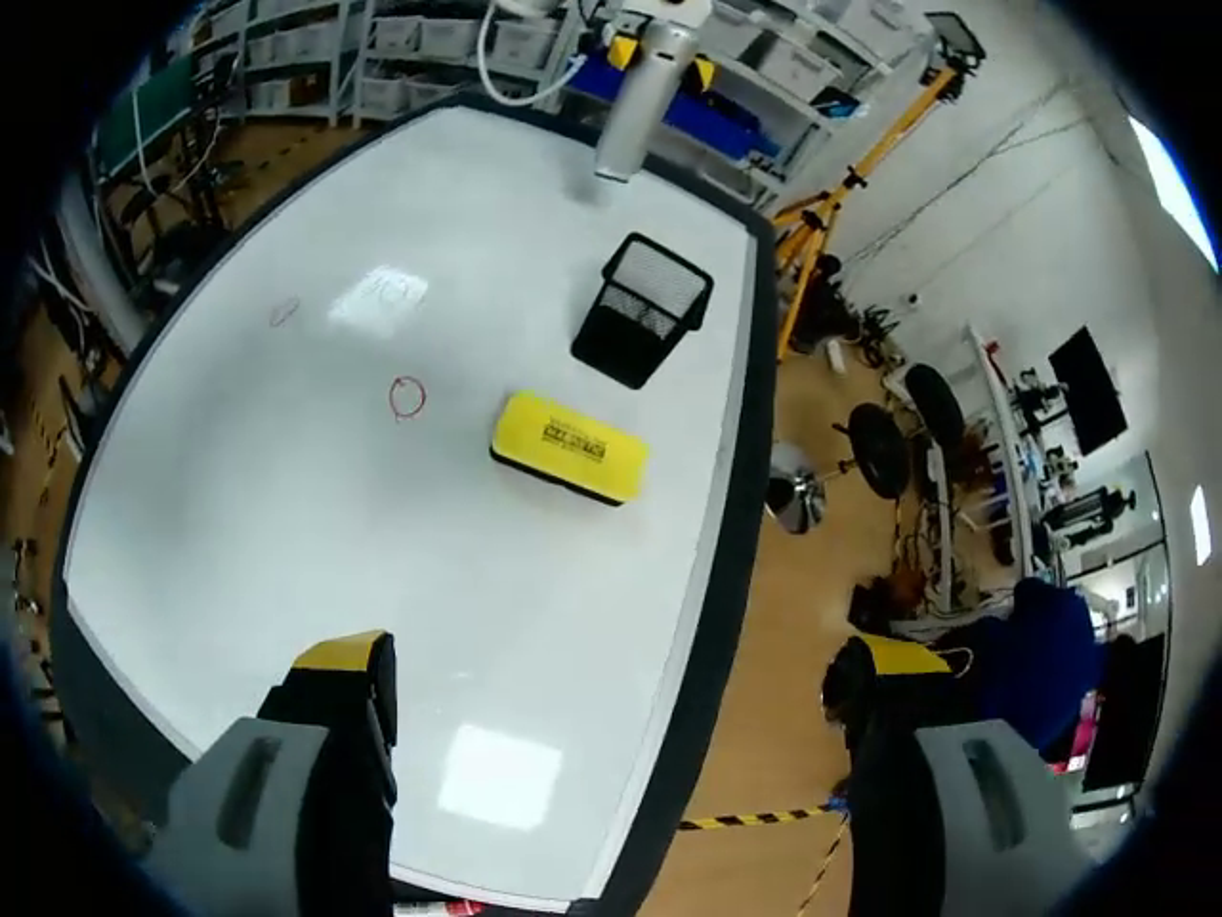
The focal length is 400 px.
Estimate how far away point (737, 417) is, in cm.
38.8
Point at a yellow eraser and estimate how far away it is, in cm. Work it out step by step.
Location: (545, 440)
Edges: (498, 420), (640, 477)
Span in pixels = √((640 − 498)² + (477 − 420)²) = 153 px
Real span ≈ 10.8 cm
Distance = focal length × real span / span in pixels = 400 × 10.8 / 153 = 28.2 cm
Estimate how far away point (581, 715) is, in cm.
24.3
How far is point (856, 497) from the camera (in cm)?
165.6
